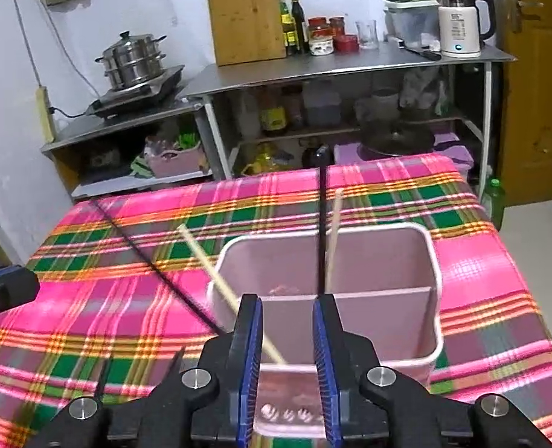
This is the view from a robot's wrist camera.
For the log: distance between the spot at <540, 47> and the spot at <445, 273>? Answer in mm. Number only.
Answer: 1280
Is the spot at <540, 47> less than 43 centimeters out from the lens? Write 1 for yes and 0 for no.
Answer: 0
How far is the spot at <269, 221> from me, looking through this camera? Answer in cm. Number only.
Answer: 53.9
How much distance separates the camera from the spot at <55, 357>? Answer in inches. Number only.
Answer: 15.3
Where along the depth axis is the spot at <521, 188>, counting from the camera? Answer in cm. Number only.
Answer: 140.2
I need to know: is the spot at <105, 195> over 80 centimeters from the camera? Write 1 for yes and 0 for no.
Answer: 1
